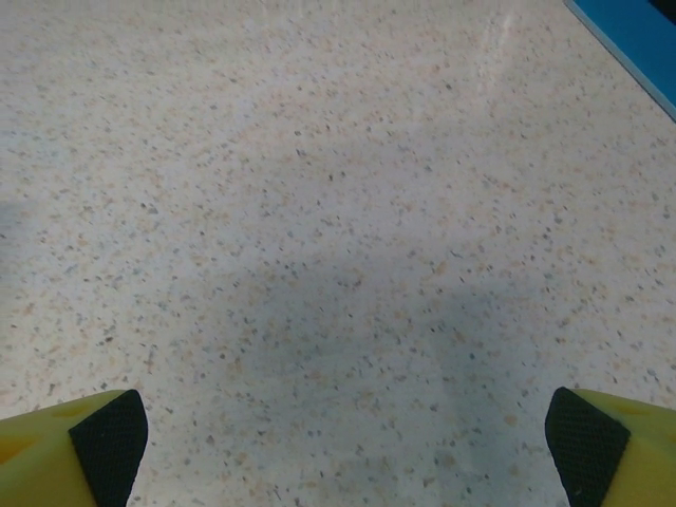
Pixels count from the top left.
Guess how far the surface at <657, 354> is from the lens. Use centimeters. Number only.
16.8
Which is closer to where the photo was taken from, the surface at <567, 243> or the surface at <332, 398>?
surface at <332, 398>
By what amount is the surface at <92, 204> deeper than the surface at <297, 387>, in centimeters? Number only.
5.1
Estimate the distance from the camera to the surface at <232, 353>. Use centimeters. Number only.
17.4
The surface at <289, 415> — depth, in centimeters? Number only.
16.1
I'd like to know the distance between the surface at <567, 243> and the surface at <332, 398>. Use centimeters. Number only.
13.2
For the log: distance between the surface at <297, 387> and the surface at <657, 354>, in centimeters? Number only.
14.8
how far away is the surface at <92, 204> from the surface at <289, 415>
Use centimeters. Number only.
15.4
